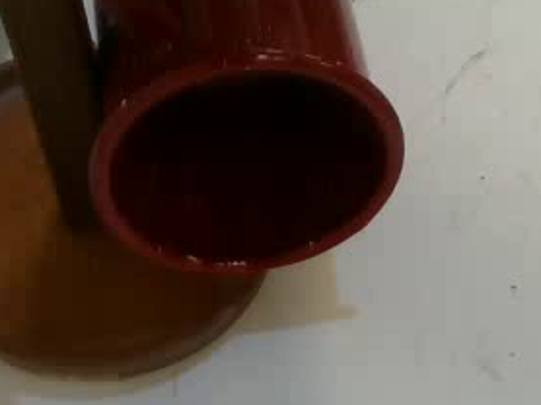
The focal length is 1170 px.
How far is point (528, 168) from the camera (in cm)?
47.7
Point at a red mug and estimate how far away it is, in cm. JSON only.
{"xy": [252, 145], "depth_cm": 43.7}
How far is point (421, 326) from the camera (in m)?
0.45
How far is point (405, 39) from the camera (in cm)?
50.8
